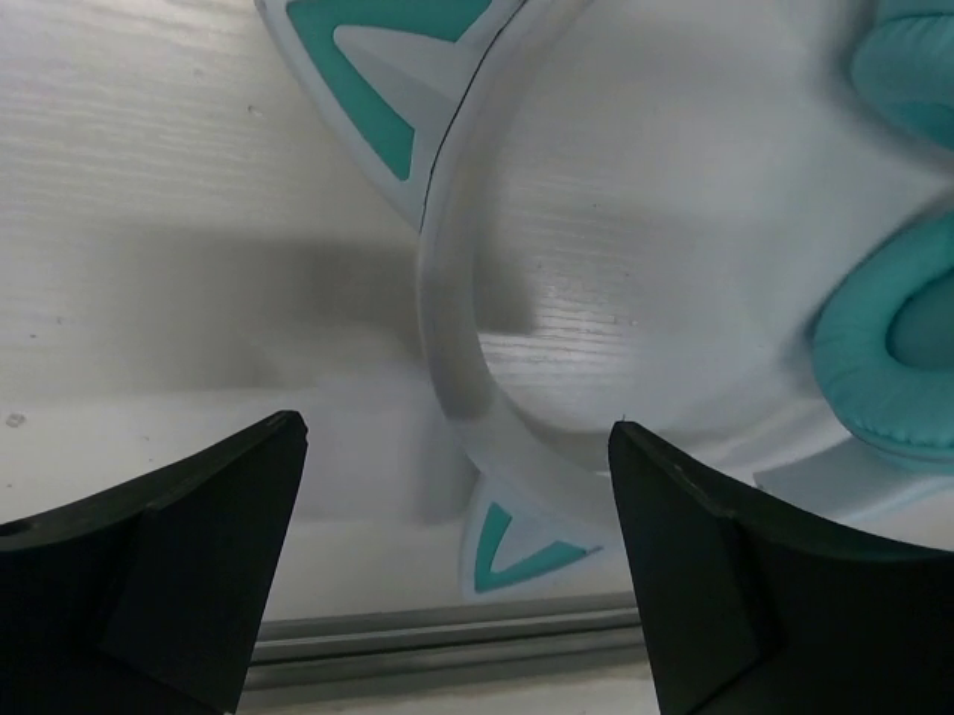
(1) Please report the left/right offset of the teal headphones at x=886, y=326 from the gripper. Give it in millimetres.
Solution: right by 130
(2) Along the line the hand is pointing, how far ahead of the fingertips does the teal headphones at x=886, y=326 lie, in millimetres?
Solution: 39
